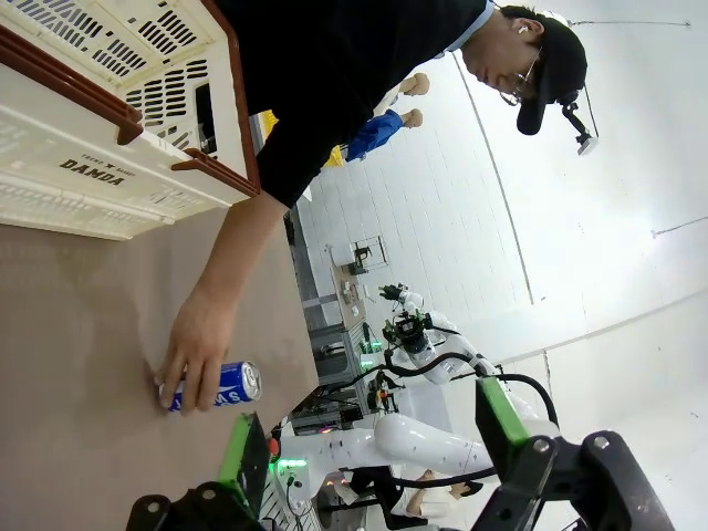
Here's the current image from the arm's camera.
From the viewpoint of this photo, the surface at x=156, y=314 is 0.49 m away.
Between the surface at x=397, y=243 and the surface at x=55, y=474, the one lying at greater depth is the surface at x=397, y=243.
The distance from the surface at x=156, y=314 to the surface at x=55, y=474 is 0.27 m.
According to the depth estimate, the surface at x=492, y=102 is 4.24 m from the camera.
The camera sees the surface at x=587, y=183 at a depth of 4.06 m.
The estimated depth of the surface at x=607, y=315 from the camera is 4.14 m.
